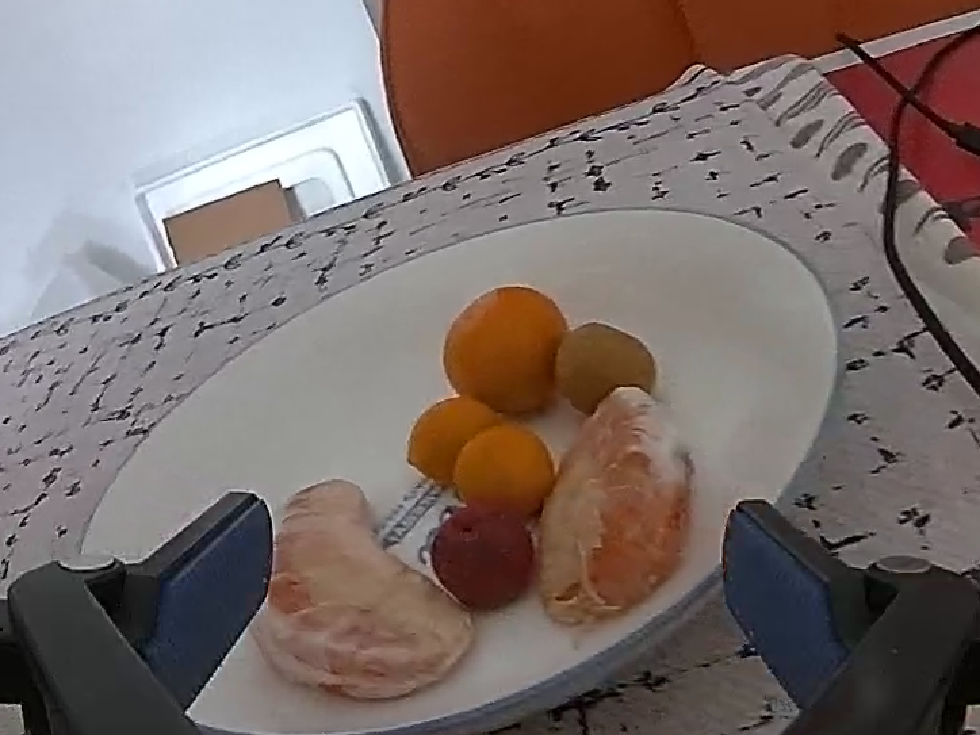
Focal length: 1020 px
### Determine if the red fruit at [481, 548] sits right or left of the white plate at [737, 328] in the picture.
left

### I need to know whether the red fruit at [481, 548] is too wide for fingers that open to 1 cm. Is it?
yes

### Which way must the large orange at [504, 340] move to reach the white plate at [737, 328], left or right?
right

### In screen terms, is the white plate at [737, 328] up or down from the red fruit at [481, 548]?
up

